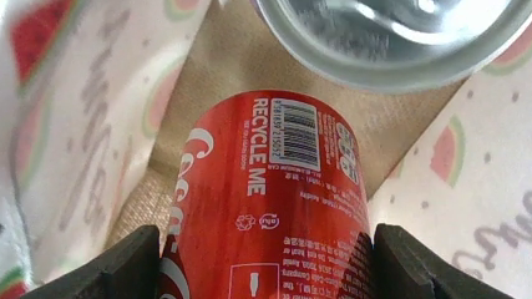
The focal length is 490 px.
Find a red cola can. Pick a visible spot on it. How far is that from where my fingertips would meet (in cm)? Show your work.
Where the fingertips would meet: at (268, 232), depth: about 14.9 cm
Red cola can: at (278, 183), depth: about 12.6 cm
Ahead = object depth - fingertip depth = 12.6 - 14.9 = -2.3 cm
Right of the fingertips: about 0.3 cm
Down from the fingertips: about -1.5 cm
Distance = sqrt(ahead^2 + right^2 + down^2) = sqrt((-2.3)^2 + 0.3^2 + (-1.5)^2) = 2.8 cm
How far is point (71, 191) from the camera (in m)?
0.147
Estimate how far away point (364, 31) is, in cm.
9.2
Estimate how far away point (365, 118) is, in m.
0.238
